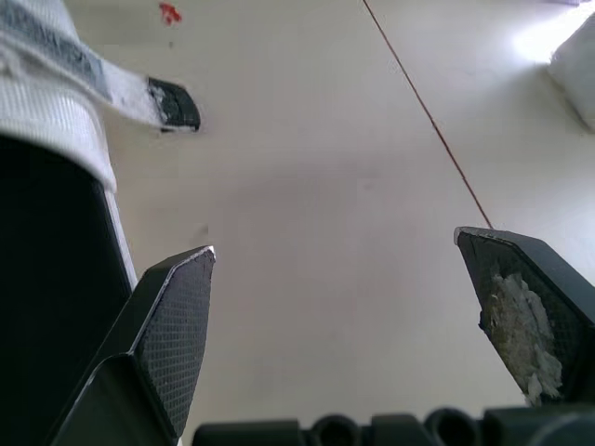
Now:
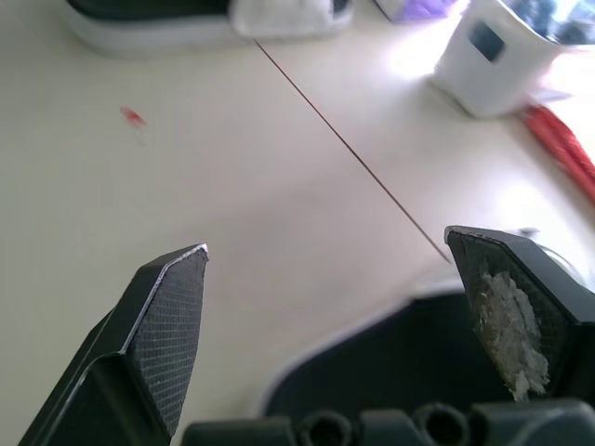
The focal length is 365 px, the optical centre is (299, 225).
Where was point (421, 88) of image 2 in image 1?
[532, 78]
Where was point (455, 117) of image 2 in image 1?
[564, 121]
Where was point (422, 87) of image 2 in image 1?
[533, 77]
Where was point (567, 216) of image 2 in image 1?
out of view
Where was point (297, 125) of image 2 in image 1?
[380, 87]
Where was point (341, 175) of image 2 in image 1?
[420, 157]
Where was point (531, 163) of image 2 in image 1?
out of view
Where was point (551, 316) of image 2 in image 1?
on the gripper
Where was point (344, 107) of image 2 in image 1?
[439, 78]
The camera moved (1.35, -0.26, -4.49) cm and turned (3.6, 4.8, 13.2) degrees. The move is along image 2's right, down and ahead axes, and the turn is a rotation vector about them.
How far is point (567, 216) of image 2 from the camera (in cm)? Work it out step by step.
Match in image 1: out of view, so can't triangulate
Depth ≈ 34.5 cm
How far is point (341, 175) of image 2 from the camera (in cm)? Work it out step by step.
Match in image 1: (420, 157)
Lens distortion: small
Without the rotation = (420, 157) rotated by (-3.6, -4.8, -13.2) degrees = (371, 160)
Parallax in x = 371 - 341 = 30 px
Pixels from centre = 371 - 299 = 72 px
Depth = (focal length * move right - pixels from centre * move ahead) / parallax = (365 * 1.35 - 72 * (-4.49)) / 30 = (492.75 - (-323.28)) / 30 = 816.03 / 30 = 27.2 cm
